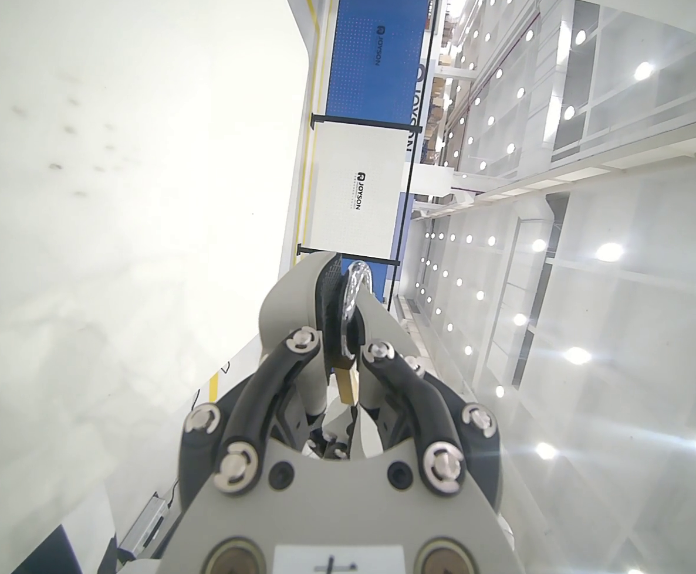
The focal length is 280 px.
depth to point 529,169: 7.05 m.
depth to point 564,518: 5.55 m.
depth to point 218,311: 0.42 m.
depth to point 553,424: 6.19 m.
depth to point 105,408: 0.24 m.
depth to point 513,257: 8.10 m.
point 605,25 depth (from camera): 4.39 m.
